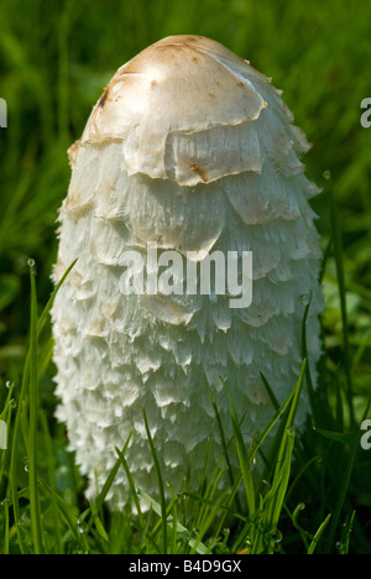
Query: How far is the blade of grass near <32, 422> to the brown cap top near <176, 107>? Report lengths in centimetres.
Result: about 7.4 cm
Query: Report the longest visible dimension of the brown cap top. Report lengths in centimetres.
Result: about 4.5 cm
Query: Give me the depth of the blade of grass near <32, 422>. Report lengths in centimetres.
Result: about 22.9 cm
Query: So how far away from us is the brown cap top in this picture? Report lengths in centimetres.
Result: about 23.3 cm
